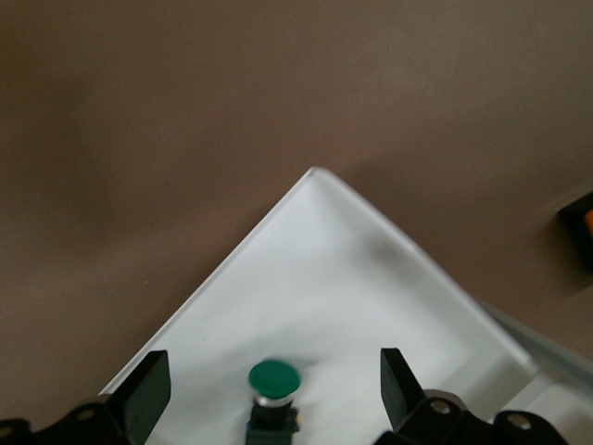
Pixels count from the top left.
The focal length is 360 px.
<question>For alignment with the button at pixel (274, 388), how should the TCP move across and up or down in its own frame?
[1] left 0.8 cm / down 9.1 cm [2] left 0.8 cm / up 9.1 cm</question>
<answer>[1]</answer>
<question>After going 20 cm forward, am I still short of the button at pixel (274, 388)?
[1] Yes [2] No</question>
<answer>[2]</answer>
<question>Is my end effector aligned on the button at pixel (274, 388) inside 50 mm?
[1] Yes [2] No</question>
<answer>[2]</answer>
